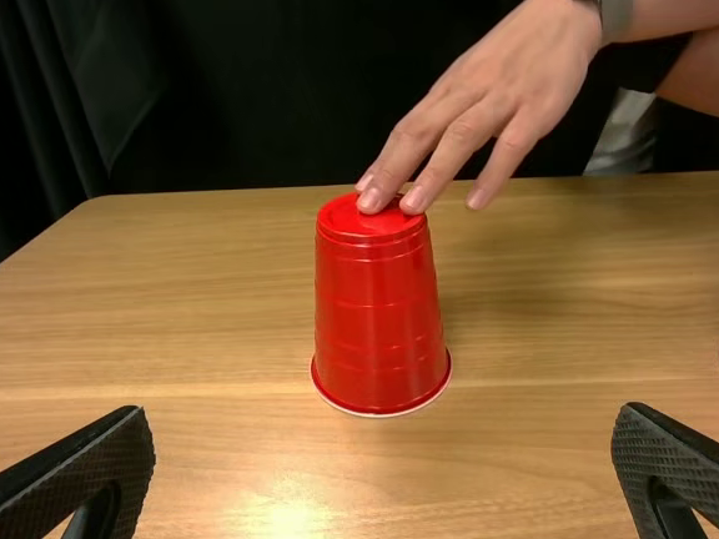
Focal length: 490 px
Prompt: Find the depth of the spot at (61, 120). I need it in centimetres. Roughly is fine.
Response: about 65cm

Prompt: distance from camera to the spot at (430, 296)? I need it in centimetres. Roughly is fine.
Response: about 27cm

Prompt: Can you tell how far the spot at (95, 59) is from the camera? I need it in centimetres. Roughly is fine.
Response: about 61cm

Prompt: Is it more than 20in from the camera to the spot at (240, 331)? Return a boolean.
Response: false

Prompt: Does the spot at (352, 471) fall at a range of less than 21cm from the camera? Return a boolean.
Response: false

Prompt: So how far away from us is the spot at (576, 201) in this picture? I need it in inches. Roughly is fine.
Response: about 21in

